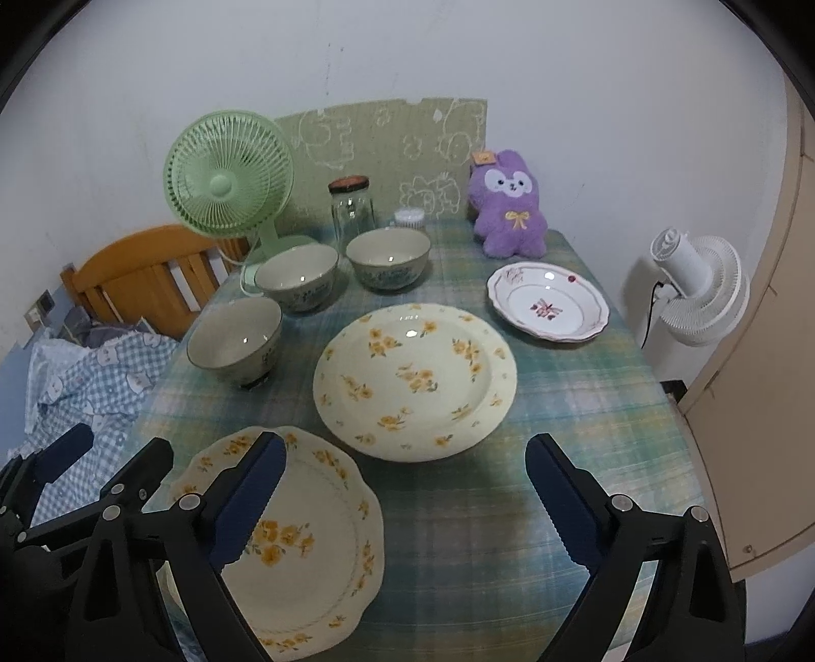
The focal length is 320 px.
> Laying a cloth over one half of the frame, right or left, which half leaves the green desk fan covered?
left
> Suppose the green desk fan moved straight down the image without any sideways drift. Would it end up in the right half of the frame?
no
